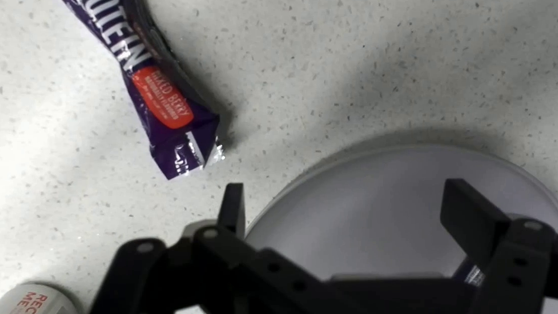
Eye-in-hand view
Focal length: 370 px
Tell me the distance from the viewpoint to the spot at (186, 143). ~21.0 centimeters.
Tell me the distance from the viewpoint to the spot at (459, 179). ~15.4 centimeters.
Tell me the distance from the viewpoint to the spot at (443, 242). ~27.0 centimeters.
Tell me the distance from the viewpoint to the spot at (292, 175). ~24.8 centimeters.
Tell me the distance from the viewpoint to the spot at (265, 191). ~25.1 centimeters.
Tell me the distance from the viewpoint to the spot at (29, 81). ~21.8 centimeters.
Estimate the real-world distance between the spot at (443, 242) and the spot at (41, 85). ~28.7 centimeters.
